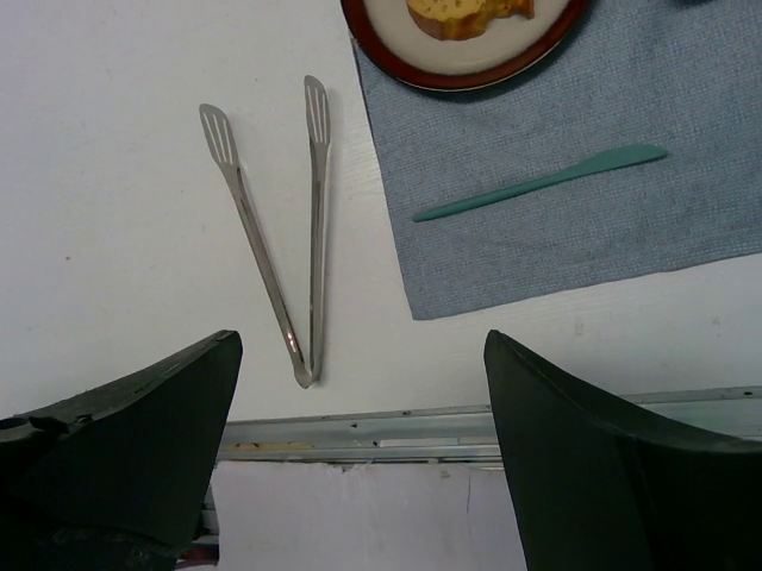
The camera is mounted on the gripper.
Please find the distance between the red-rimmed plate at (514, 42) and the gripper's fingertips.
301 mm
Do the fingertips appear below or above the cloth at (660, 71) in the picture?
below
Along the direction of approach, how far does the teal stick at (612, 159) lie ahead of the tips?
206 mm
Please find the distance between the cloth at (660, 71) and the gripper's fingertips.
315 mm
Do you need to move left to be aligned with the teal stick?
no
